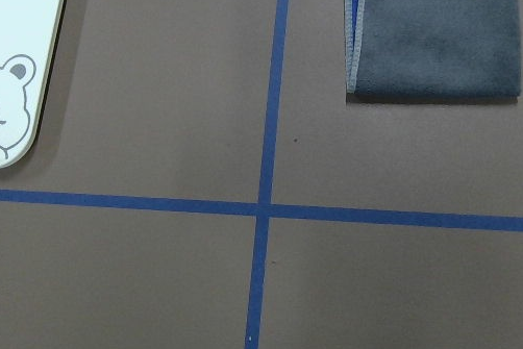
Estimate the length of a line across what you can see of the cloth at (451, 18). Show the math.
Actual size ~ 12.9 cm
Opposite edges: (345, 20), (518, 17)
Size in pixels = sqrt((518 - 345)**2 + (20 - 17)**2) = 173 px
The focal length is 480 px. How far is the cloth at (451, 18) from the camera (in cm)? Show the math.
Depth = focal length * actual size / size in pixels = 480 * 12.9 / 173 = 35.8 cm
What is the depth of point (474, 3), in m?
0.37
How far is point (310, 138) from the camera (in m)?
0.38
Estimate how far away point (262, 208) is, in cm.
37.0
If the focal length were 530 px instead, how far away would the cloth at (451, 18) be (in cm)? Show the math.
Depth = focal length * actual size / size in pixels = 530 * 12.9 / 173 = 39.5 cm
